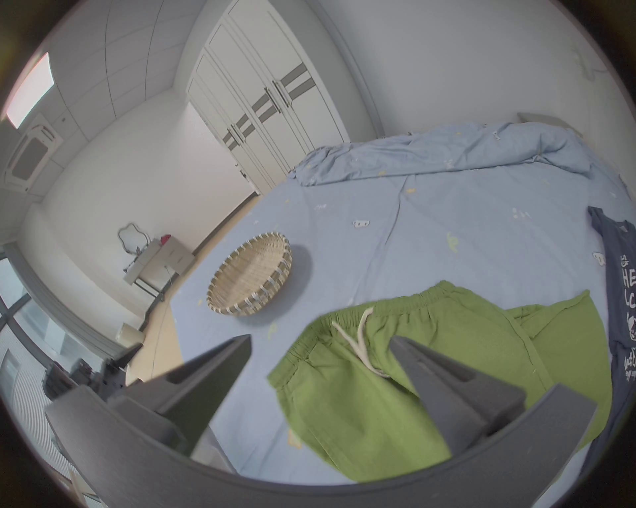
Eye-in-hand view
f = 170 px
measured distance the surface at [243, 142] to the surface at [421, 372]	2.154 metres
the surface at [301, 265] distance to camera	0.466 metres
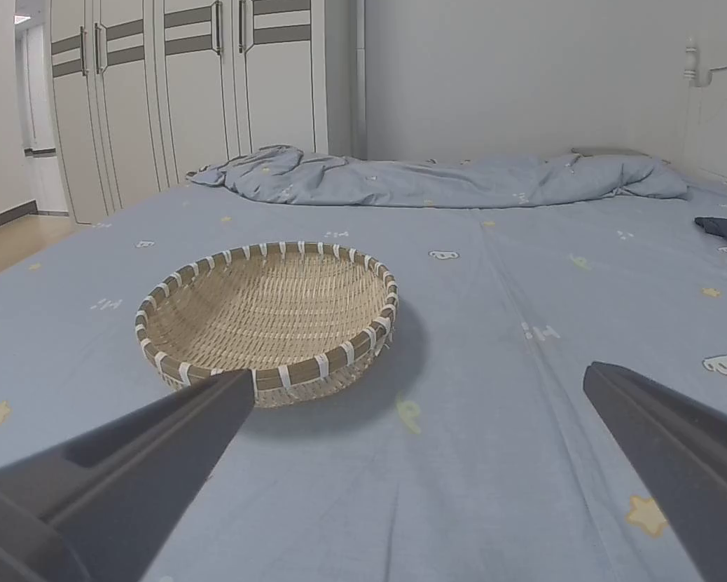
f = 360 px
measured distance the surface at [548, 91] to the surface at [557, 296]	1.596 metres
the surface at [583, 267] distance to camera	0.544 metres
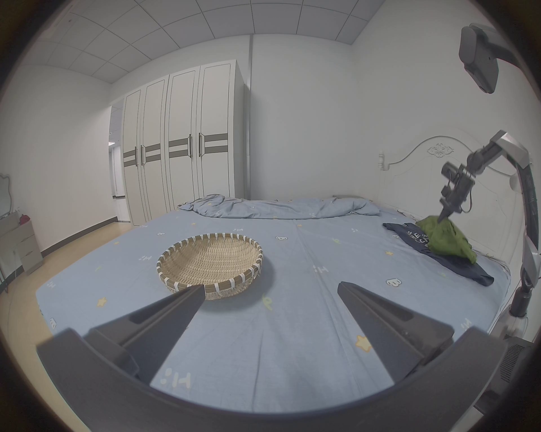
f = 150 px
measured distance the surface at [247, 167] to the surface at [189, 151]	0.744 metres
the surface at [292, 204] distance to camera	1.002 metres
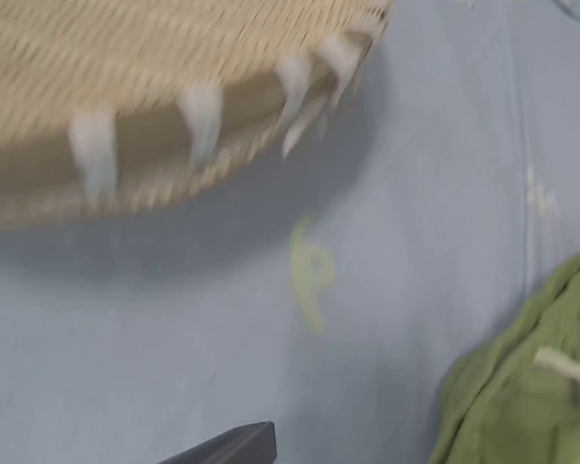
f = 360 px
measured distance the surface at [193, 337] to the surface at [471, 237]	0.156 metres
the surface at [259, 119] distance to camera	0.101 metres
